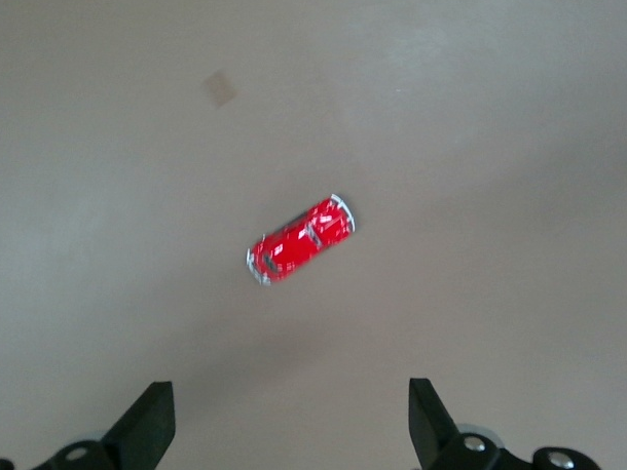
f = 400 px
**Question:** how far away is the point at 388,128 from the camera in this shot
Answer in centimetres. No need to be exact. Don't use digits.
**Answer:** Forty-one centimetres.

**Question:** If I drew a straight line from the point at 419,61 to the red beetle toy at 301,240, how long would it be (centimetres)? No need to be exact. Don't use digits.
**Answer:** Twenty-two centimetres.

**Question:** Depth to the red beetle toy at 301,240, please. Answer in centimetres. No need to be exact. Don't use digits.
**Answer:** Forty centimetres.

**Question:** Could you estimate how far the point at 81,312 is from the camera (centimetres)? No need to be exact. Don't use digits.
**Answer:** Forty-three centimetres.

**Question:** Compute the depth of the point at 40,243 in camera coordinates. Answer in centimetres. No need to be exact. Don't use digits.
**Answer:** Forty-two centimetres.

